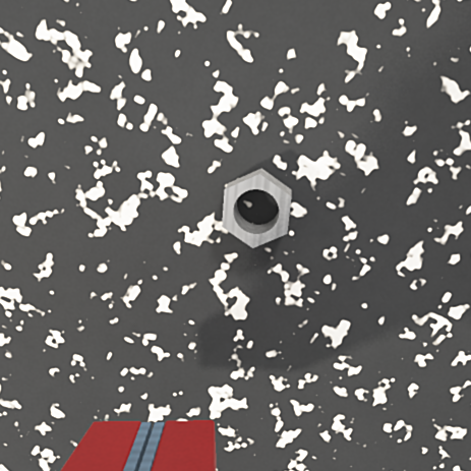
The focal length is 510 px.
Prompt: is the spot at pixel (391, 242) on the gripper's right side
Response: Yes.

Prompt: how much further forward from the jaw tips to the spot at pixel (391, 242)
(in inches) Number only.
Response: 0.7

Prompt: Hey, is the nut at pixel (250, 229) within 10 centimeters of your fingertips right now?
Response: Yes.

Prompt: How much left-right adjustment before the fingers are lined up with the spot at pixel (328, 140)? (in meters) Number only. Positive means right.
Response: 0.034

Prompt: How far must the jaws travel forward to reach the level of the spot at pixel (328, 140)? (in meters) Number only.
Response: 0.018

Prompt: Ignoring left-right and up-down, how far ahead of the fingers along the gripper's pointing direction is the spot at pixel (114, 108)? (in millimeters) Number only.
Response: 20

